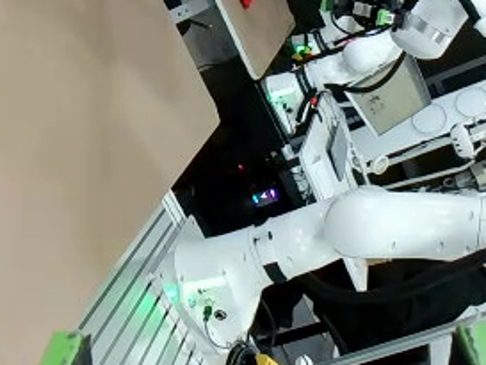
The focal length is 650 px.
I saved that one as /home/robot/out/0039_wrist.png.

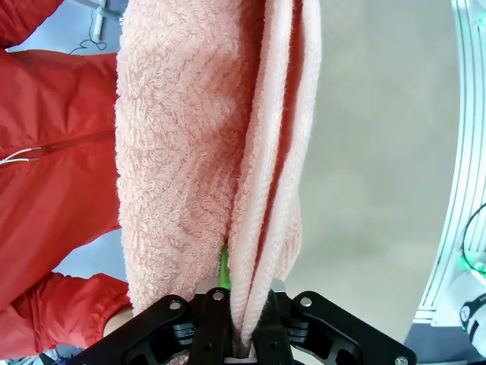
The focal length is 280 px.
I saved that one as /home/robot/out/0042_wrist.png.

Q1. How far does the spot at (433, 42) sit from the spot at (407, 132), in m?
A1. Estimated: 0.19 m.

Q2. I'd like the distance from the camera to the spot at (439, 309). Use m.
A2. It's 0.59 m away.

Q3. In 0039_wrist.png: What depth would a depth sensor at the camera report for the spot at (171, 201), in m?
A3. I'd estimate 1.24 m.

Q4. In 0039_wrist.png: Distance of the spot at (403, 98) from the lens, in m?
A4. Maybe 2.99 m.

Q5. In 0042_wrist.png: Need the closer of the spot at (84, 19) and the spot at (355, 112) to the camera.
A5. The nearer one is the spot at (355, 112).

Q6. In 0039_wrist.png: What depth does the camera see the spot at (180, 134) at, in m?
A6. 1.02 m.

